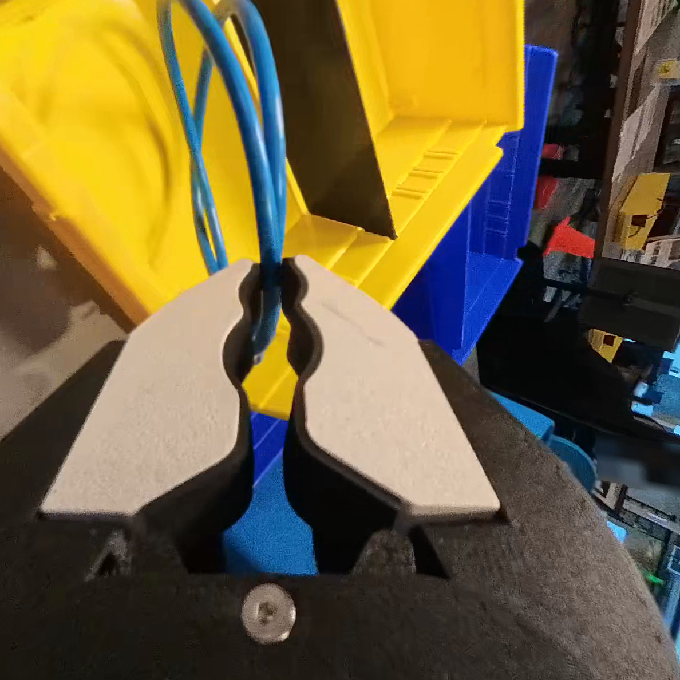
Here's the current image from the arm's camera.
farther object (the yellow bin at [61, 102] | the blue bin at [495, 221]):
The blue bin
the point at [616, 321] camera range:
1.681 metres
the point at [458, 137] distance from lens:
0.354 metres
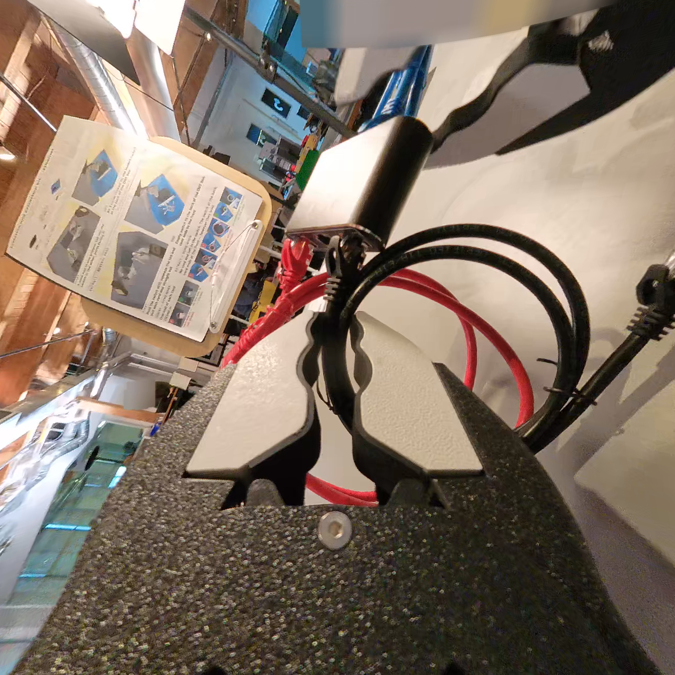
farther object (the clipboard at [146, 233] | the table at [547, 204]):
The clipboard
the point at [616, 424] camera range:
0.128 metres
the point at [505, 345] distance from lens:
0.144 metres
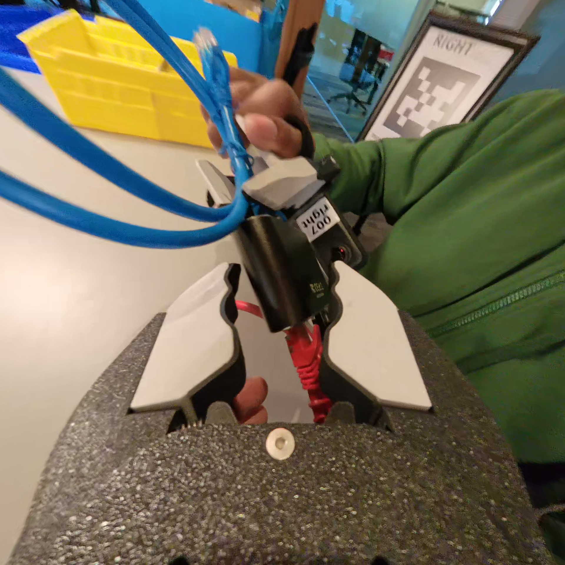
farther object (the yellow bin at [101, 82] | the point at [466, 373]):
The yellow bin at [101, 82]
the switch at [284, 275] camera range:
0.102 metres
the point at [469, 295] distance from lens:
0.269 metres
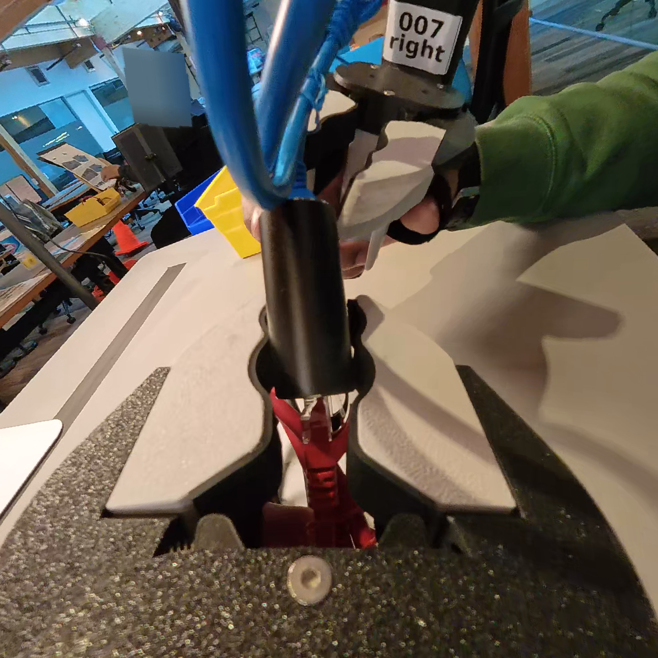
farther object (the white table at [586, 389] | the green sleeve at [615, 137]):
The green sleeve
the black switch at [304, 294] camera range:
0.092 metres
the point at [493, 59] distance from lens:
1.053 metres
